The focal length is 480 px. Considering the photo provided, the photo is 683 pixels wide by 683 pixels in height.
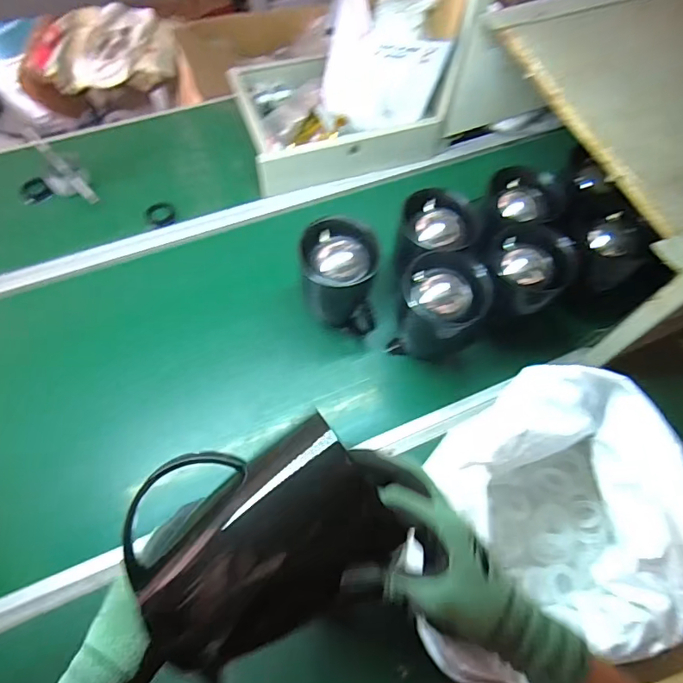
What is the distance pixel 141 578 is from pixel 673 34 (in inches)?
45.71

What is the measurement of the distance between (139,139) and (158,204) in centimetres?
17.7

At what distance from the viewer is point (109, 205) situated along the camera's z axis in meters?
0.98

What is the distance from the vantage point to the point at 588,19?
0.90m

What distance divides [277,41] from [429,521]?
68.27 inches

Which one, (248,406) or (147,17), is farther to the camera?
(147,17)

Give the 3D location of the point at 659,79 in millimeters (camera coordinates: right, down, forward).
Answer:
(543, -448, 825)

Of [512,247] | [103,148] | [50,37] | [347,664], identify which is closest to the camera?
[347,664]

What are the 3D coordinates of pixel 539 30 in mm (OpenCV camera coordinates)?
(381, -598, 928)

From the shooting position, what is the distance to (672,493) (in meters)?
0.56

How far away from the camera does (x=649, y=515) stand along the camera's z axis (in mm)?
577

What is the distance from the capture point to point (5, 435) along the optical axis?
2.628 ft

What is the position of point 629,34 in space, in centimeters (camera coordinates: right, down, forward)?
(52.8, -56.3, 88.5)

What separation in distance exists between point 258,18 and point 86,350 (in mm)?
1238

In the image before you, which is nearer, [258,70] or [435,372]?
[435,372]

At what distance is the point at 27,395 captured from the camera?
840mm

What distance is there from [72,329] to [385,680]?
796mm

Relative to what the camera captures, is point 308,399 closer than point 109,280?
Yes

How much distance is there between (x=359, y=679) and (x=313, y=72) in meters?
1.19

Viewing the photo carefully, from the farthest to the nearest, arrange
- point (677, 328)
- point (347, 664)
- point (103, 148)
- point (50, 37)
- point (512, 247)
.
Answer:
point (50, 37) → point (103, 148) → point (677, 328) → point (512, 247) → point (347, 664)

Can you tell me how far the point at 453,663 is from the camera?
57.0 cm

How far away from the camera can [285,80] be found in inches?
43.84

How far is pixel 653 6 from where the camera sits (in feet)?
2.95
